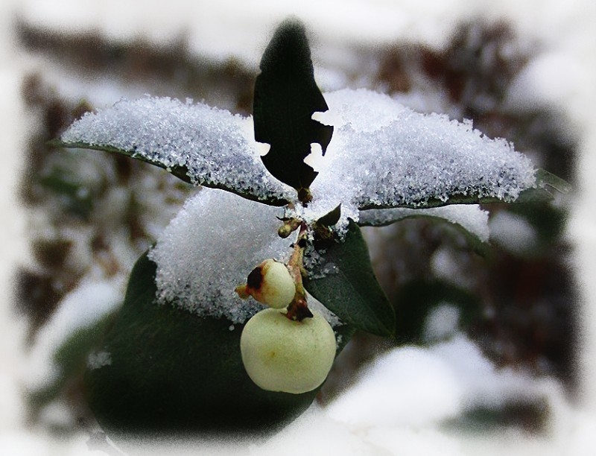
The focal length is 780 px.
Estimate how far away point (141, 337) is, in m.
0.13
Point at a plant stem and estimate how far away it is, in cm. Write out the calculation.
Location: (296, 273)
Endpoints: (298, 320), (301, 222)
Span in pixels = sqrt((301 - 298)^2 + (320 - 222)^2) = 98 px
Actual span: about 1.3 cm
Distance = focal length * actual span / span in pixels = 780 * 1.3 / 98 = 10.3 cm
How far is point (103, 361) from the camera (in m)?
0.13
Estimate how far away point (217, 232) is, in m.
0.13
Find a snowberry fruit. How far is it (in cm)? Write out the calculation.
Location: (287, 351)
Endpoints: (240, 344), (334, 358)
Span in pixels = sqrt((334 - 240)^2 + (358 - 344)^2) = 95 px
Actual span: about 1.2 cm
Distance = focal length * actual span / span in pixels = 780 * 1.2 / 95 = 9.9 cm
